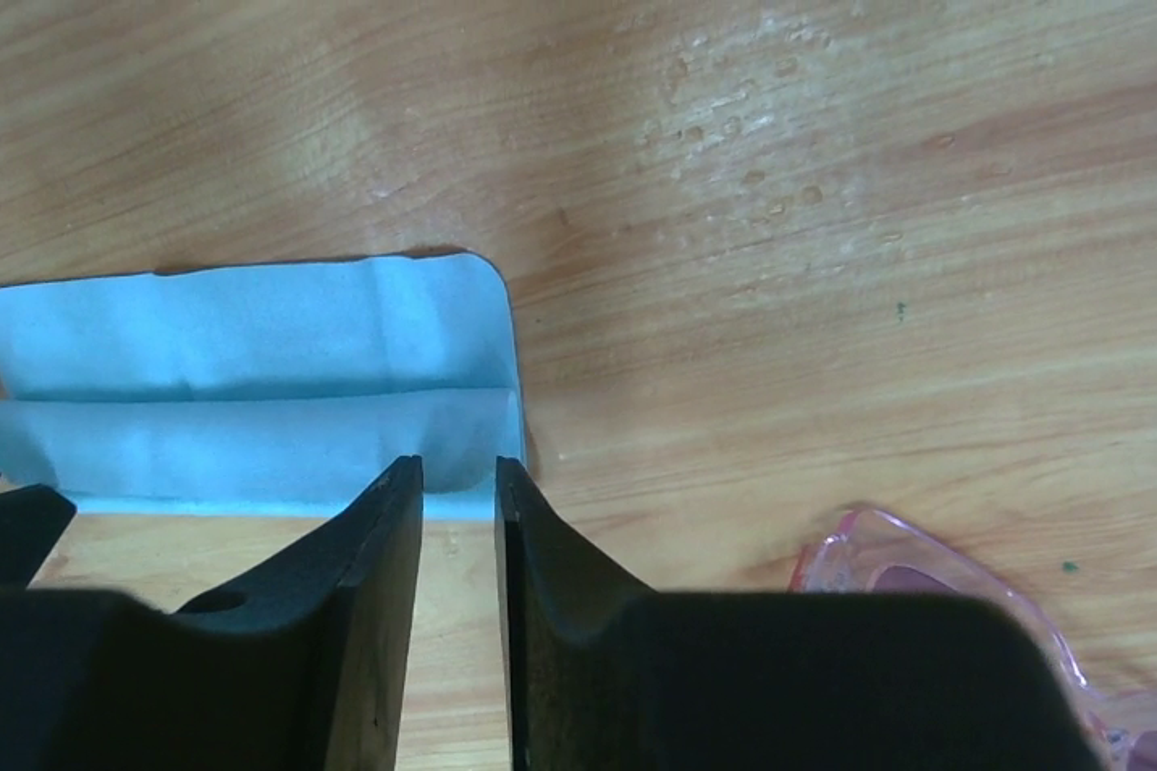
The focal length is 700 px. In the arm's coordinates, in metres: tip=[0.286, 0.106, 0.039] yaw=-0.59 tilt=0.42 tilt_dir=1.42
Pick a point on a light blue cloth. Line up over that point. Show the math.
Light blue cloth: pixel (227, 391)
Where the gripper would land: (467, 449)
Offset right in the picture ≈ -0.064 m
Offset up in the picture ≈ 0.003 m
Picture right, in the arm's axes = (cos(yaw), sin(yaw)) = (cos(-0.59), sin(-0.59)) = (0.831, -0.556)
Picture up, in the arm's axes = (-sin(yaw), cos(yaw)) = (0.556, 0.831)
Move = offset right × picture right + offset up × picture up = -0.064 × (0.831, -0.556) + 0.003 × (0.556, 0.831) = (-0.052, 0.038) m
New position = tip + move = (0.286, 0.106) + (-0.052, 0.038) = (0.234, 0.144) m
Distance to move = √((-0.052)² + 0.038²) = 0.064 m
Lined up to begin with (within 0.02 m)? 0.064 ≥ 0.02, so no
